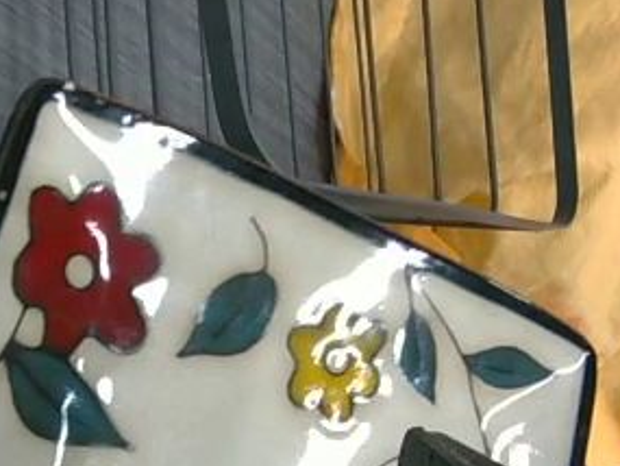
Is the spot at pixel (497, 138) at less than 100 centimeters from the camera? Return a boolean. true
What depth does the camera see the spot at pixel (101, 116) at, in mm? approx. 200 millimeters
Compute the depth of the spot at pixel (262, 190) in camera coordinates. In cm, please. approx. 22.7 centimeters
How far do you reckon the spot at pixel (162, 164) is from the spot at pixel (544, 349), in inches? approx. 5.8 inches
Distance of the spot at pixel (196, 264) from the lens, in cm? approx. 21.4 centimeters
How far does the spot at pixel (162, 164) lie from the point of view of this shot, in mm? approx. 209 millimeters
